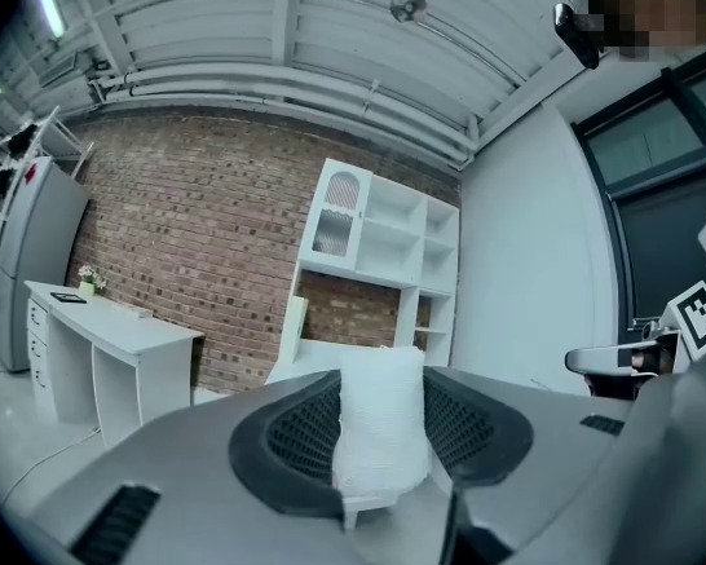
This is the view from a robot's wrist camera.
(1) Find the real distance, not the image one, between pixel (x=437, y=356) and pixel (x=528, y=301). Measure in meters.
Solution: around 0.677 m
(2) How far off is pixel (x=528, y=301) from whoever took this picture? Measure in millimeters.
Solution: around 926 mm
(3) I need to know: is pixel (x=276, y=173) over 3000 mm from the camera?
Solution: no
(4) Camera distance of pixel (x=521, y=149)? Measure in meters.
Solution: around 1.005 m
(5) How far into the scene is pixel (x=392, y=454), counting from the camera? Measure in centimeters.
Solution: around 9.1 cm
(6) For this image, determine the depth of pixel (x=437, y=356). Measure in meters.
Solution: around 1.157 m
